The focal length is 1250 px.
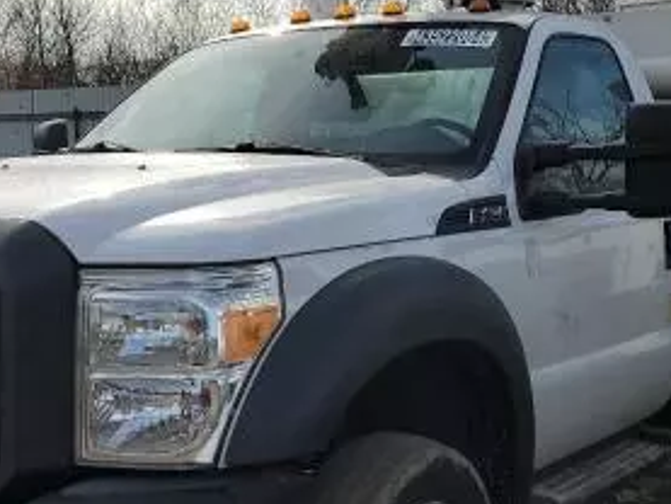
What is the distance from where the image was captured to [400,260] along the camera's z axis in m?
3.22

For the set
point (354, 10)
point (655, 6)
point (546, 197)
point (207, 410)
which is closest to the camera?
point (207, 410)

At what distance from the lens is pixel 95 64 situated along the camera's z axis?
26745 millimetres

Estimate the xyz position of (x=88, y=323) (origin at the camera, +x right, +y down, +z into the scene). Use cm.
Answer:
(-53, 15, 270)

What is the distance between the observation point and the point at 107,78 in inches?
1046

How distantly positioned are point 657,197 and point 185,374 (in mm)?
1607

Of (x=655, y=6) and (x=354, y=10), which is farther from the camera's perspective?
(x=655, y=6)

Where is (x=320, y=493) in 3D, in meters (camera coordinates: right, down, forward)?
(-0.03, 0.56, 2.90)

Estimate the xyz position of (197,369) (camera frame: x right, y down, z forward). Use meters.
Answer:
(-0.30, 0.25, 2.69)

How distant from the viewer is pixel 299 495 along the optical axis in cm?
282

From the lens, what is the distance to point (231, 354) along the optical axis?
2715mm

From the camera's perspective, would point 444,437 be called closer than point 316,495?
No

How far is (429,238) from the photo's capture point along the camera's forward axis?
342 centimetres

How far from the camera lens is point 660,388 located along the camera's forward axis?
490 centimetres

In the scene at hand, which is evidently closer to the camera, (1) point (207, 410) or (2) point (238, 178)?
(1) point (207, 410)

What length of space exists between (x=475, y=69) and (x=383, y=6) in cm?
61

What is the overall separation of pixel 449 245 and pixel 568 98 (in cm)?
112

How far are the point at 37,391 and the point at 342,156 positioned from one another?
4.91 ft

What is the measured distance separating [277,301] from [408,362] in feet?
2.07

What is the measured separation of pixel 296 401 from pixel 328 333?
203mm

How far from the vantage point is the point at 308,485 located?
2873 millimetres

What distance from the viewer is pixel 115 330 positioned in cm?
269

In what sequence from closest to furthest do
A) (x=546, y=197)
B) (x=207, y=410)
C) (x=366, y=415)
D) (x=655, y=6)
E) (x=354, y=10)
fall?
(x=207, y=410) → (x=366, y=415) → (x=546, y=197) → (x=354, y=10) → (x=655, y=6)
